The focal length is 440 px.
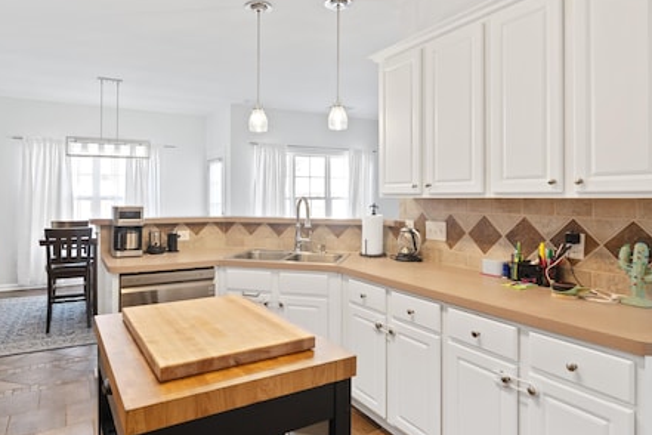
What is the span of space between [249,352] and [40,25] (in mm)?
3508

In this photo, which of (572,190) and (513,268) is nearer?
(572,190)

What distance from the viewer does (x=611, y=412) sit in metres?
1.50

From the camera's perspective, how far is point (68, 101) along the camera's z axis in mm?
5755

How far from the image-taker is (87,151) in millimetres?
5038

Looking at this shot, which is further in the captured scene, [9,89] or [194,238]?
[9,89]

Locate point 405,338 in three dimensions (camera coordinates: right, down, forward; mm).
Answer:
(390, 601, 2264)

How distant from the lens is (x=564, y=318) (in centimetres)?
164

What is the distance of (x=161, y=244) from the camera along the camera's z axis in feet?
11.3

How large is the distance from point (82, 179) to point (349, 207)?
416cm

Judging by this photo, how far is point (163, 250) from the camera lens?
3.34 m

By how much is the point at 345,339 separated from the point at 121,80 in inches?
157

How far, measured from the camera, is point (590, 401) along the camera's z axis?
1.55m

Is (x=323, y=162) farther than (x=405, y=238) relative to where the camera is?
Yes

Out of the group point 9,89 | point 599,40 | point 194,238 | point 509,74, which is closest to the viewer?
point 599,40

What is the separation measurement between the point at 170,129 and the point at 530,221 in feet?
18.8

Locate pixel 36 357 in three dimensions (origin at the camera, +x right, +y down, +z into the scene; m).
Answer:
(-2.38, 1.14, 3.42)

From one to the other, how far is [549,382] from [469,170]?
41.7 inches

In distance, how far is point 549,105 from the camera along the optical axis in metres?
1.95

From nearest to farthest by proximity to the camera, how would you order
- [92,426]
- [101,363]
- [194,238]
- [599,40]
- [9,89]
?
[101,363], [599,40], [92,426], [194,238], [9,89]

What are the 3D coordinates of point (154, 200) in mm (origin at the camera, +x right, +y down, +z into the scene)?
(-2673, -269, 6537)

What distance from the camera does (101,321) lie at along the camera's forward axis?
50.0 inches

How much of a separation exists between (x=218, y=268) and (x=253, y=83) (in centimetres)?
286
